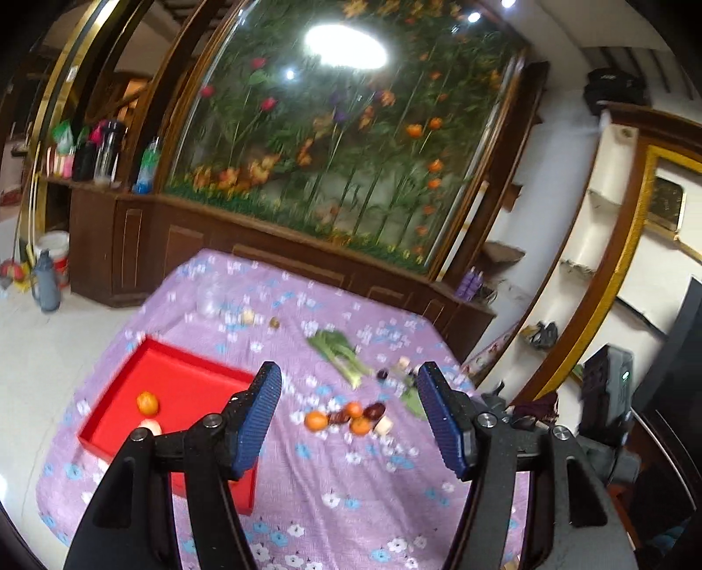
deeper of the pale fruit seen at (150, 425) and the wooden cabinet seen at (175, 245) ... the wooden cabinet
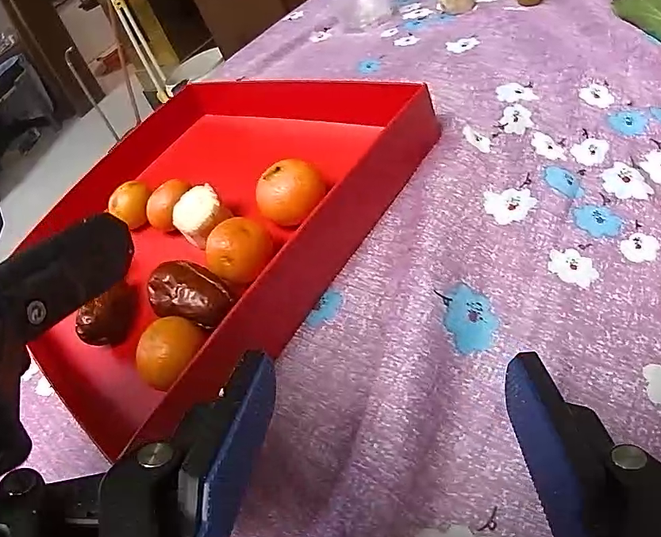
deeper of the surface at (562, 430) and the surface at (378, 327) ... the surface at (378, 327)
